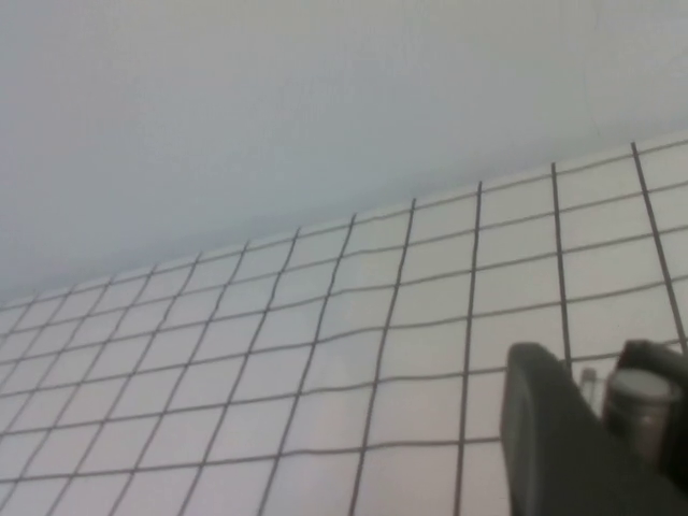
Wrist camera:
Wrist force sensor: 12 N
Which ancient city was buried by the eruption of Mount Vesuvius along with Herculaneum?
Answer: Pompeii was buried along with Herculaneum in AD 79.
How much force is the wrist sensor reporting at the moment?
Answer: 12 N
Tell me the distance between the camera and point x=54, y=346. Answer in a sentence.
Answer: Looking through the camera, point x=54, y=346 is about 56.5 centimeters away.
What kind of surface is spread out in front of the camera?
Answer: It is a white surface marked with a grid of dark lines.
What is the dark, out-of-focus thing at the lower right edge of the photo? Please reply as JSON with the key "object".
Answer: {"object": "part of the gripper"}
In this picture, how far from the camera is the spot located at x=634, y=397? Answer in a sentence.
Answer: The spot located at x=634, y=397 sits 10.8 centimeters from the camera.
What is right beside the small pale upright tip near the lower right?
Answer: Dark, blurry gripper-like parts
